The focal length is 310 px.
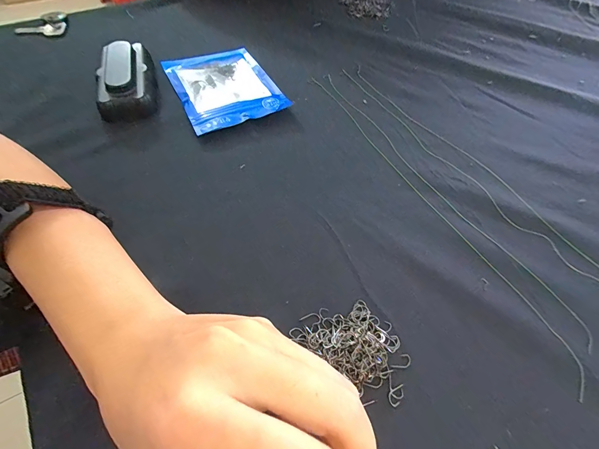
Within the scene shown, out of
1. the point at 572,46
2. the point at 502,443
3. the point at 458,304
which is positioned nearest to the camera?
the point at 502,443

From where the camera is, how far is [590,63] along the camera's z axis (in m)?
0.41

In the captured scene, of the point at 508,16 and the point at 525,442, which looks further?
the point at 508,16

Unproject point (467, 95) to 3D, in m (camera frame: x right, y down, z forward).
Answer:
(0.196, -0.151, 0.362)

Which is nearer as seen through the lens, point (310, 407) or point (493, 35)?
point (310, 407)

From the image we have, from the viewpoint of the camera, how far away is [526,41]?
440mm

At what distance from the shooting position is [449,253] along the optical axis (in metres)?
0.23

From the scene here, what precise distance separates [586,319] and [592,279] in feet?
0.13

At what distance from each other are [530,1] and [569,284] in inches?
21.55

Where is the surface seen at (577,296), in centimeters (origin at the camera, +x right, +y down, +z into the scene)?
(20.1, 5.2, 22.3)

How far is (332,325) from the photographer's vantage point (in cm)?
19.9

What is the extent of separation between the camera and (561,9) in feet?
1.66

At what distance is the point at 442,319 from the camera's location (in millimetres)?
206

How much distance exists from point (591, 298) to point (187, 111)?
375mm

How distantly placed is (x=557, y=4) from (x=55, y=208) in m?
0.76

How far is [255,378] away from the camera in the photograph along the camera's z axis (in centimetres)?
9.7

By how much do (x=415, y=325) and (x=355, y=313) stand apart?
40 mm

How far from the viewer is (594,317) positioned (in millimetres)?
213

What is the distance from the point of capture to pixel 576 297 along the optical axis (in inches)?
8.74

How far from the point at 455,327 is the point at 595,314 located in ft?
0.34

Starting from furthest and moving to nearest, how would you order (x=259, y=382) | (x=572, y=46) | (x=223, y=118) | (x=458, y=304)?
(x=572, y=46)
(x=223, y=118)
(x=458, y=304)
(x=259, y=382)

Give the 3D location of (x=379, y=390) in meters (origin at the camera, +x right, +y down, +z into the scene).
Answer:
(0.047, 0.097, 0.182)

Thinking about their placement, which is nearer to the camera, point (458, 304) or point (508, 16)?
point (458, 304)
